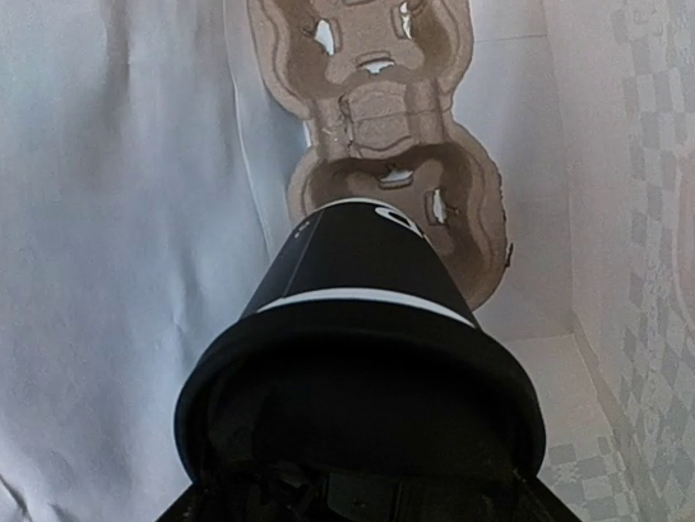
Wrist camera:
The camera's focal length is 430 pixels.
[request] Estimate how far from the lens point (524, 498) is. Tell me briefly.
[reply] Estimated at 7.4 cm.
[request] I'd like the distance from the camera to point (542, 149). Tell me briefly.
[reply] I'd say 32.8 cm.
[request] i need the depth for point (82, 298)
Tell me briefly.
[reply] Close to 22.1 cm.
